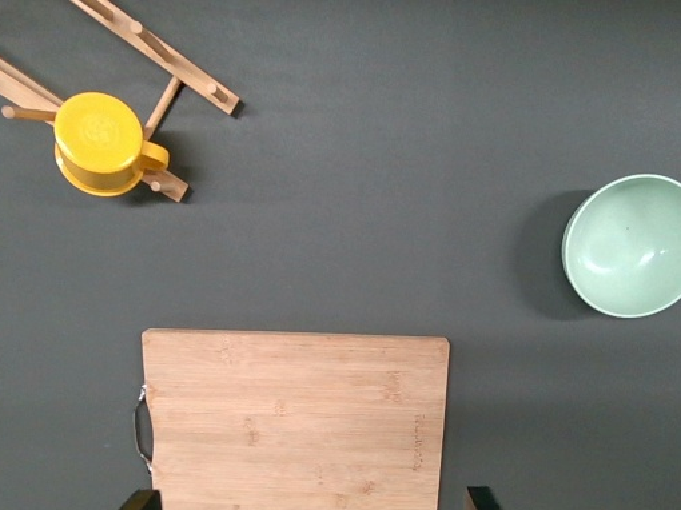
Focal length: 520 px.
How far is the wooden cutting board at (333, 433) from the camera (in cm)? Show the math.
Real span ≈ 32.5 cm
Endpoints: (152, 428), (442, 437)
Span in pixels = √((442 - 152)² + (437 - 428)²) = 290 px
Distance = focal length × real span / span in pixels = 520 × 32.5 / 290 = 58.3 cm
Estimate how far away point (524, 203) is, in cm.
52.7
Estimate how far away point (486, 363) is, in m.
0.566
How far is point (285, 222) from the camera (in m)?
0.537
